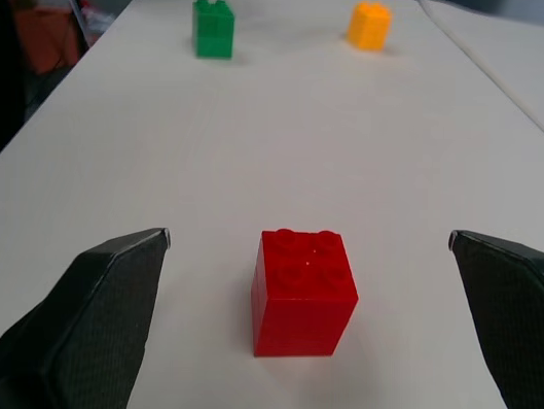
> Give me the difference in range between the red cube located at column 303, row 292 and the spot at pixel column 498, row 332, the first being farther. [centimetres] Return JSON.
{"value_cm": 5.4}
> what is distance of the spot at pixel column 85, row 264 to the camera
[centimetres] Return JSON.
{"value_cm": 7.1}
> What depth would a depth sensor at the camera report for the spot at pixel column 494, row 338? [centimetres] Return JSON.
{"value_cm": 7.9}
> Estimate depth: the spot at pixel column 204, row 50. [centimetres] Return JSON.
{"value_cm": 34.5}
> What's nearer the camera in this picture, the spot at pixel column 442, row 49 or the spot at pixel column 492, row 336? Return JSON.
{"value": "spot at pixel column 492, row 336"}
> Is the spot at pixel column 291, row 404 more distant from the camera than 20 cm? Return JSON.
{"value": false}
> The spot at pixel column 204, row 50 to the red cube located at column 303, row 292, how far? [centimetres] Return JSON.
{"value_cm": 27.4}
